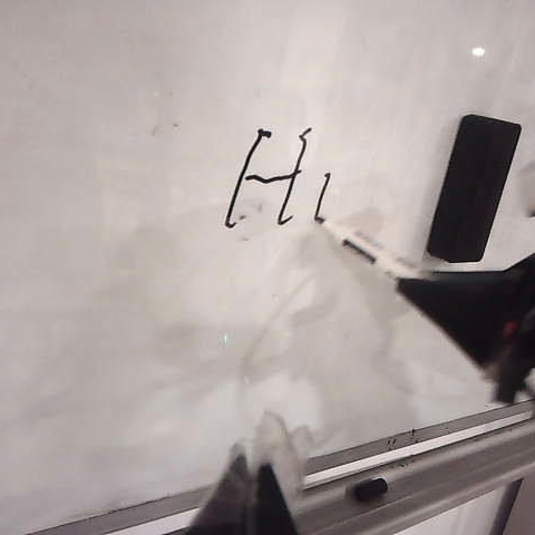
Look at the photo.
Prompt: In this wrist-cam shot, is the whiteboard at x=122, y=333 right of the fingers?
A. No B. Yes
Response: A.

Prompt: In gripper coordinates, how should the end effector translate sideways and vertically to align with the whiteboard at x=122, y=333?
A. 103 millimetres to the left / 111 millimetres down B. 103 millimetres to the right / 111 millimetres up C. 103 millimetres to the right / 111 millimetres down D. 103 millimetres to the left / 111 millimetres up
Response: A.

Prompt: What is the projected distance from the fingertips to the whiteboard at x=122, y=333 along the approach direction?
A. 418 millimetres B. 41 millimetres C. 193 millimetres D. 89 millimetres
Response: C.

